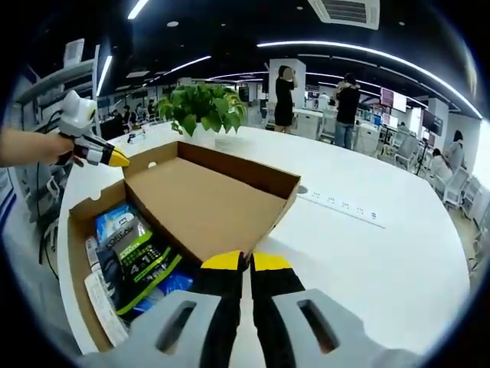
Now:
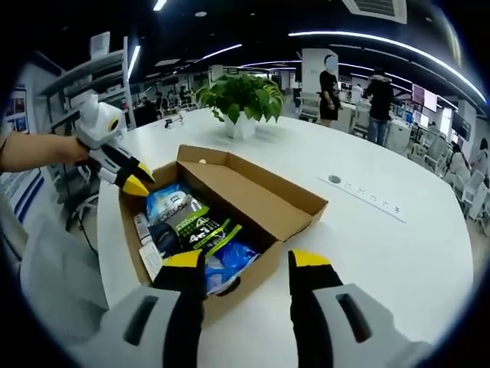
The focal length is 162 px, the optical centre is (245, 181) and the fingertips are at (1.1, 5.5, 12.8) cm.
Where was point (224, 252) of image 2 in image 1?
[167, 285]
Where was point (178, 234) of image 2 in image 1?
[121, 264]
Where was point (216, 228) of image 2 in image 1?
[157, 258]
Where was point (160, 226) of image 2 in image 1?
[107, 252]
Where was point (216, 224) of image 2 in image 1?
[157, 252]
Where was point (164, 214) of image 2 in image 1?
[111, 239]
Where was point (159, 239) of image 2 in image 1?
[105, 268]
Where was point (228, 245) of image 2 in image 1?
[169, 278]
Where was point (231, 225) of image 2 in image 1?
[172, 254]
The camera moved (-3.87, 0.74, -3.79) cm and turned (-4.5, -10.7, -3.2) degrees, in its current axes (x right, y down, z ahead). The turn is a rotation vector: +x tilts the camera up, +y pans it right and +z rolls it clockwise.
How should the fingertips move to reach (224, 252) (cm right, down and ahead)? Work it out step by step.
Match in image 1: (167, 285)
Lens distortion: too large to triangulate
Depth ≈ 19.5 cm
Right of the camera ≈ -2.7 cm
Down from the camera ≈ 9.3 cm
From the fingertips = (right, down, depth) - fingertips = (-2.7, 9.3, 19.5) - (1.1, 5.5, 12.8) = (-3.8, 3.8, 6.7) cm
Between the fingers? no
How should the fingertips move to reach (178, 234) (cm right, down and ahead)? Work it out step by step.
Match in image 1: (121, 264)
Lens distortion: too large to triangulate
Depth ≈ 22.3 cm
Right of the camera ≈ -10.4 cm
Down from the camera ≈ 8.2 cm
From the fingertips = (right, down, depth) - fingertips = (-10.4, 8.2, 22.3) - (1.1, 5.5, 12.8) = (-11.5, 2.7, 9.5) cm
Between the fingers? no
